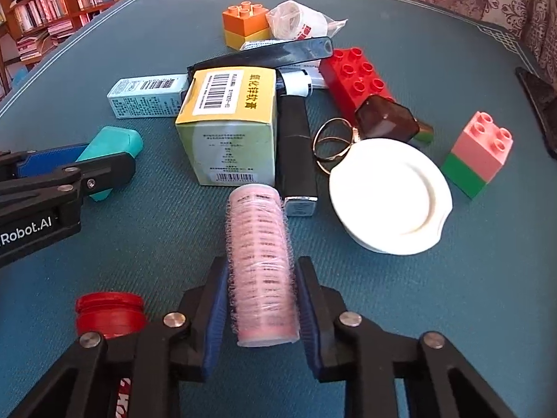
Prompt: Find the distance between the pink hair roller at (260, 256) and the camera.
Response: 11 centimetres

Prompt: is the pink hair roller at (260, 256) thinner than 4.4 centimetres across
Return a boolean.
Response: True

